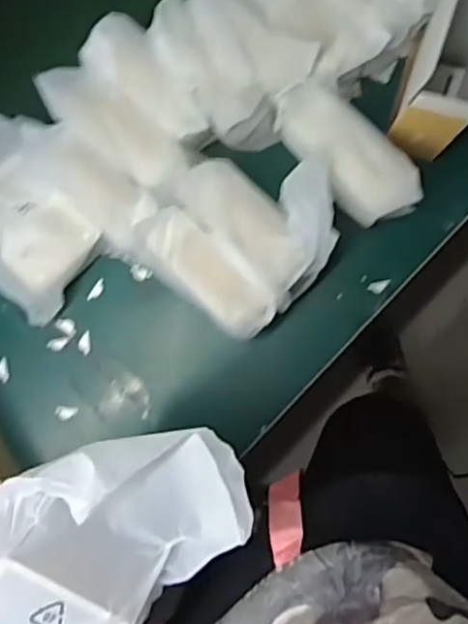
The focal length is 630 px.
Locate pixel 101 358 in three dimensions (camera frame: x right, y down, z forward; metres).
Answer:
(-0.156, 0.052, 0.765)

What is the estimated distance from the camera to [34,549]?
16.97 inches

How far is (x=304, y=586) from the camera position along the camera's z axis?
0.47 m

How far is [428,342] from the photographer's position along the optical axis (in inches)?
57.64

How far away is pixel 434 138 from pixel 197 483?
430mm

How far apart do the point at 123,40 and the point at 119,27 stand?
1.6 cm

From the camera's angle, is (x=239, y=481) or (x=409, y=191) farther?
(x=409, y=191)

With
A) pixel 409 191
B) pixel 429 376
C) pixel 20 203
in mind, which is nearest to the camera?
pixel 409 191

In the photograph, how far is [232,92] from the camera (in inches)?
24.63

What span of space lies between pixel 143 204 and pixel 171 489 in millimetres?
293

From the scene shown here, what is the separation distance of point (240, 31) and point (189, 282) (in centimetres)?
26.3

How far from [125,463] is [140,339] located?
14.12 inches

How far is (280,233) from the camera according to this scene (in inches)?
25.05

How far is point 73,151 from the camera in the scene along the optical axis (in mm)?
639

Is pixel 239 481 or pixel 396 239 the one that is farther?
pixel 396 239

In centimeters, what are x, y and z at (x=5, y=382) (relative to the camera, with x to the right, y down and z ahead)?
(-26.4, 7.9, 75.8)

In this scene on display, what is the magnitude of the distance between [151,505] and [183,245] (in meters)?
0.27

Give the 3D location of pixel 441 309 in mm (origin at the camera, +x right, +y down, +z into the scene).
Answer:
(487, -7, 1445)

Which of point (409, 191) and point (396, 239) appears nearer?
point (409, 191)

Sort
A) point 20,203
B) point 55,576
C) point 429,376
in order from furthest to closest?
1. point 429,376
2. point 20,203
3. point 55,576

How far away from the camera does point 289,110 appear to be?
67.1 cm

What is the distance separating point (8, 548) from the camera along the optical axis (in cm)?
43.1

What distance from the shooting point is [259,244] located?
643 mm
